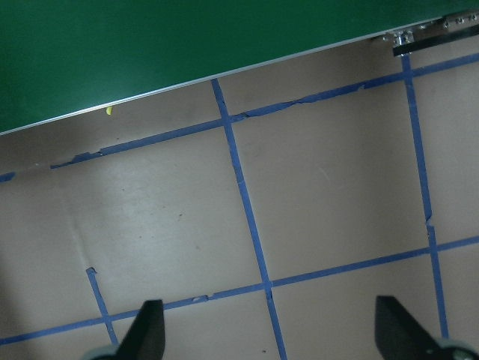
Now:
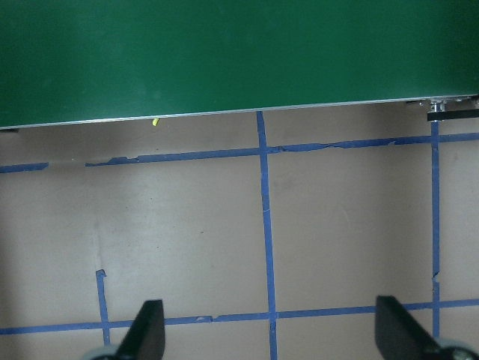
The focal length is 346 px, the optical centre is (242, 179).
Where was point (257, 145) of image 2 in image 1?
[219, 116]
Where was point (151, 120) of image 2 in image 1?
[105, 109]
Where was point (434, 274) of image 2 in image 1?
[427, 218]
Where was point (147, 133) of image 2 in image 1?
[103, 124]
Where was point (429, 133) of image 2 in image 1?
[401, 70]
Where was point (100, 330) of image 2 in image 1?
[103, 324]
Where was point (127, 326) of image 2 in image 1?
[127, 318]
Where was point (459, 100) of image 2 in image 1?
[422, 27]
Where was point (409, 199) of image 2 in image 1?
[389, 145]
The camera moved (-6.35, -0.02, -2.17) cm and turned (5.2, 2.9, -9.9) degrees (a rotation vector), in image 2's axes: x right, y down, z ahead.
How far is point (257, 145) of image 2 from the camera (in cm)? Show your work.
In image 1: (219, 116)
Lens distortion: small
Without the rotation = (219, 116) rotated by (-5.2, -2.9, 9.9) degrees = (210, 143)
Disparity in x = 210 - 257 = -47 px
Pixels from centre = 210 - 242 = -32 px
Depth = (focal length * move right - pixels from centre * move ahead) / disparity = (346 * (-6.35) - (-32) * (-2.17)) / (-47) = (-2197.1 - 69.44) / (-47) = -2266.54 / (-47) = 48.2 cm
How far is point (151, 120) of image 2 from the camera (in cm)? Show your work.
In image 1: (105, 109)
Lens distortion: small
Without the rotation = (105, 109) rotated by (-5.2, -2.9, 9.9) degrees = (99, 116)
Disparity in x = 99 - 151 = -52 px
Pixels from centre = 99 - 242 = -143 px
Depth = (focal length * move right - pixels from centre * move ahead) / disparity = (346 * (-6.35) - (-143) * (-2.17)) / (-52) = (-2197.1 - 310.31) / (-52) = -2507.41 / (-52) = 48.2 cm
